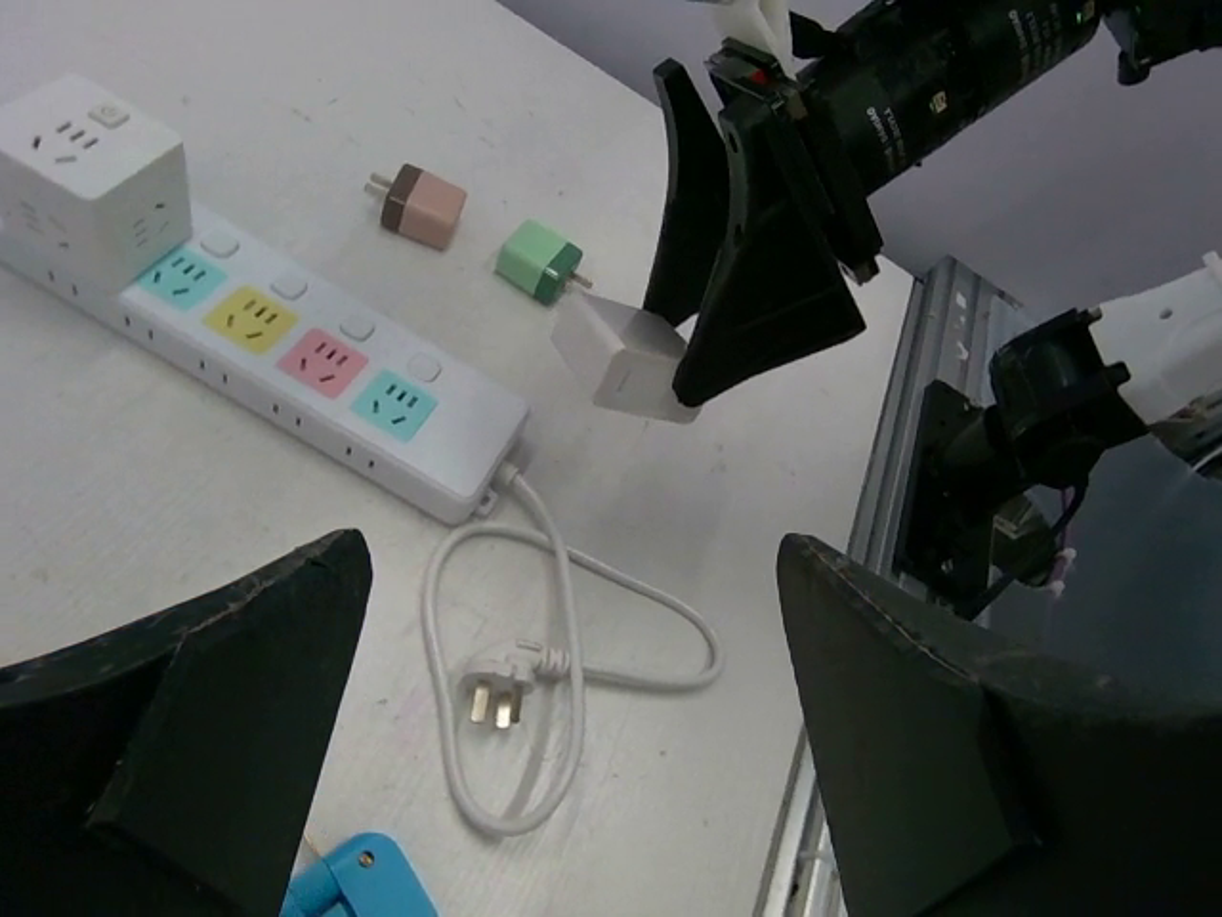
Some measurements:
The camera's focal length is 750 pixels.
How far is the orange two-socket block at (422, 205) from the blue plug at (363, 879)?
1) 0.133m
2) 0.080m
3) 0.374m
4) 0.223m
3)
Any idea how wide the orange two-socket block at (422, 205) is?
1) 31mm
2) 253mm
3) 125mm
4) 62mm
4)
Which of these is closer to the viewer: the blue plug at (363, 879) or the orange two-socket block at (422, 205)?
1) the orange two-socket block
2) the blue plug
2)
